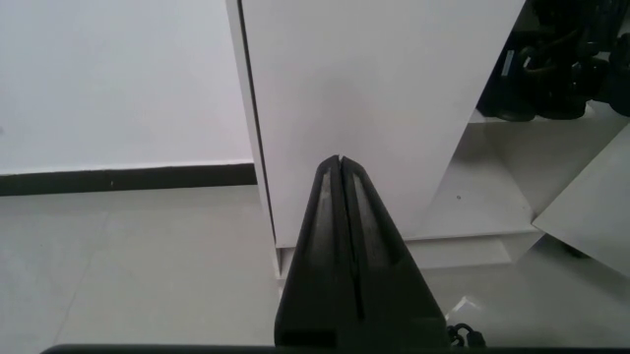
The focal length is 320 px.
Let me know the depth of the point at 15,340. Give it in centimeters. A rough figure will do. Leave out the unit.
49
What's the depth to the black slippers at 551,70 in centimeters? A rough figure will do. Leave out the unit.
33
Please report the distance between the lens and the point at 208,203. Give it in centimeters. A rough figure will do. Leave out the unit.
64
Estimate, in the real 3D scene, the distance from the black slippers at 551,70 to the point at 15,340. Give it in centimeters. A rough figure will do. Leave out the unit.
81
So how far away from us is the point at 409,207 in this picture in centimeters? A rough figure will do. Leave out the unit.
42
